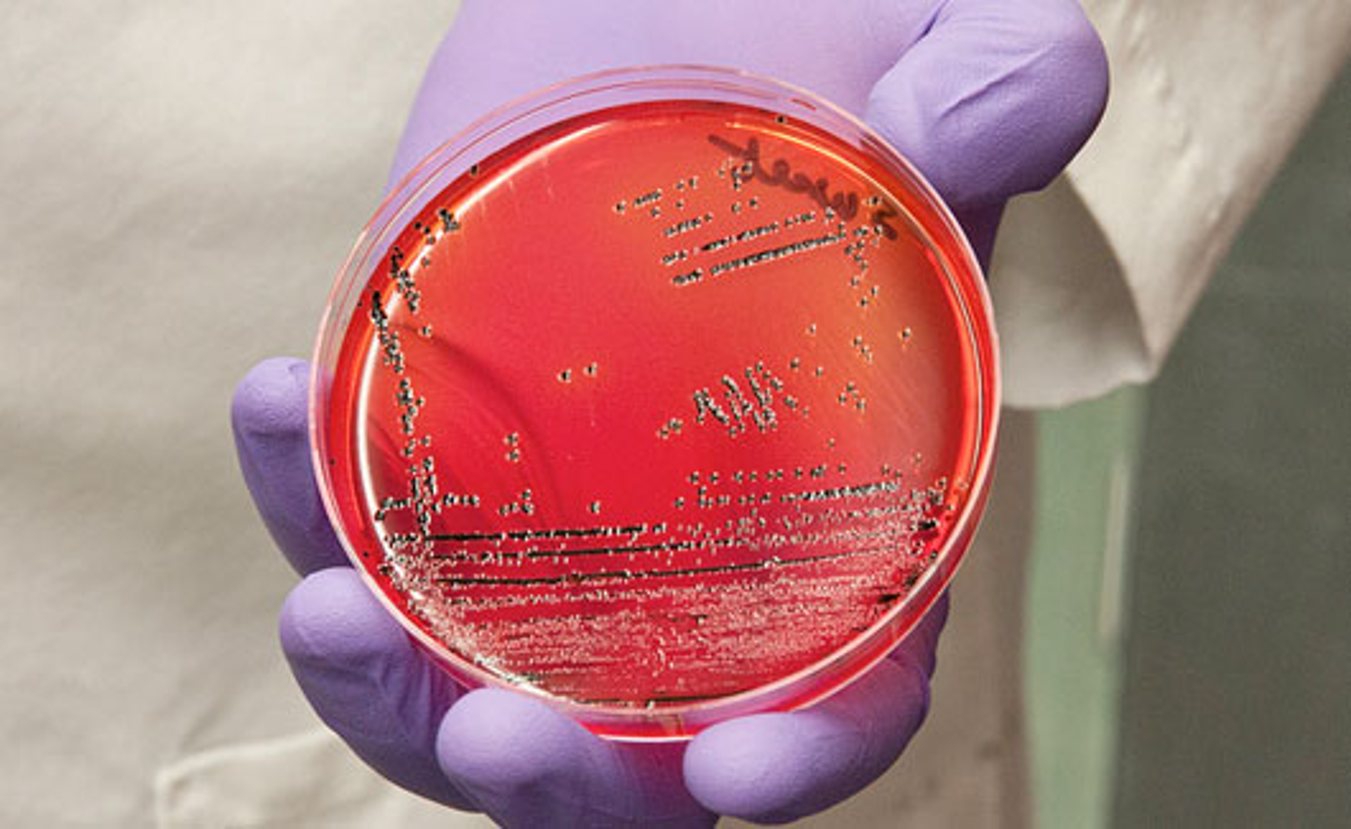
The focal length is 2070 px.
Input: Camera distance of the petri dish rim?
Output: 0.298 m
Input: Not the pixel distance, the real one: how far is the spot at pixel (24,661) from the petri dish near (658,399)?
Output: 0.160 m
Input: Estimate the distance between the camera and the petri dish near (658,399).
Output: 0.292 m
Input: Is the spot at pixel (322,47) in front of the spot at pixel (750,702), as seen from the camera? (yes/no)
Output: no
Input: Can you tell how far the spot at pixel (24,661) is from the camera?
Output: 0.387 m
Input: What's the distance to the spot at pixel (230,649) from the camera position?
Output: 0.403 m
Input: Say how far the petri dish rim near (630,95) is from the spot at pixel (750,702).
Output: 0.088 m
